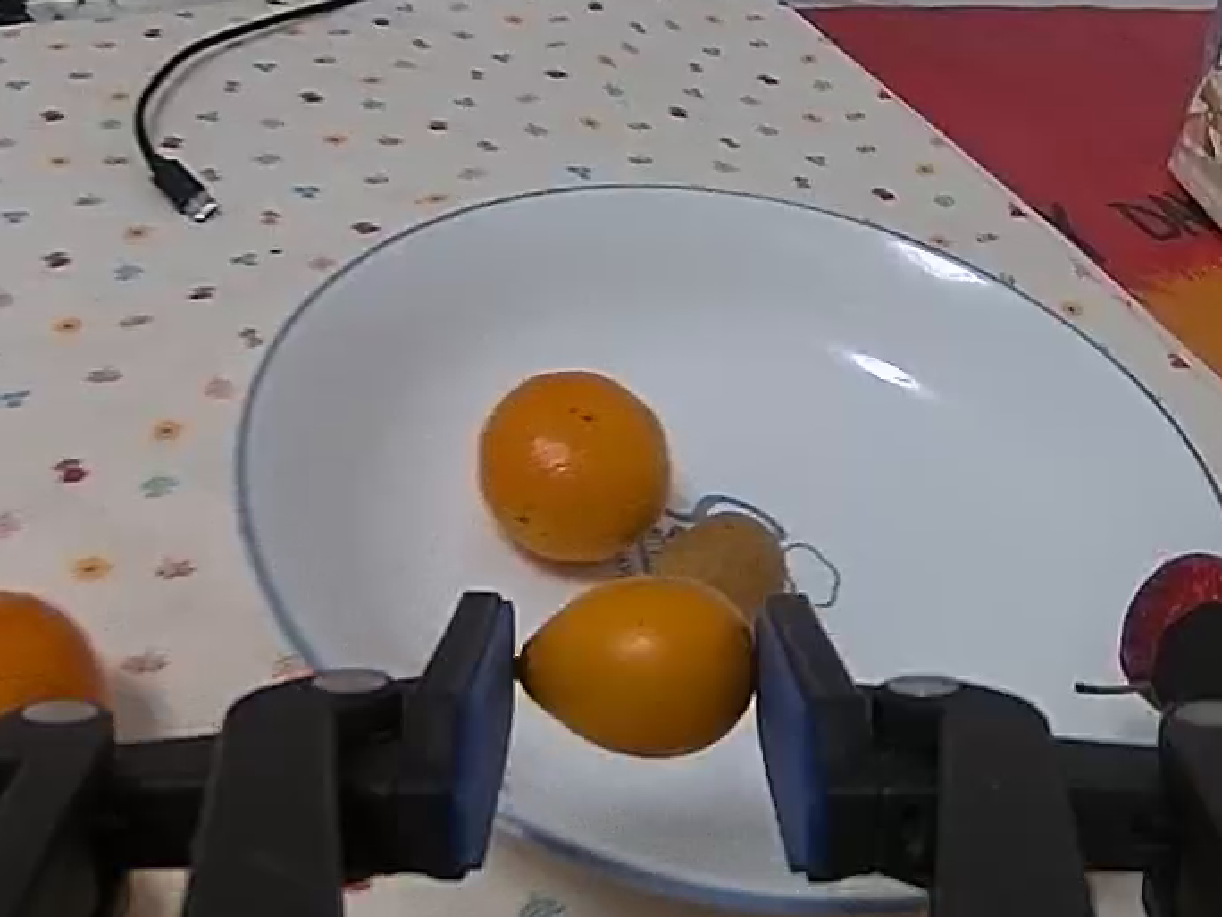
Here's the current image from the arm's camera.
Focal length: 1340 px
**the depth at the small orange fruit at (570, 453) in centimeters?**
25.8

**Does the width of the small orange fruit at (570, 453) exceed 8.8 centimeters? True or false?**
false

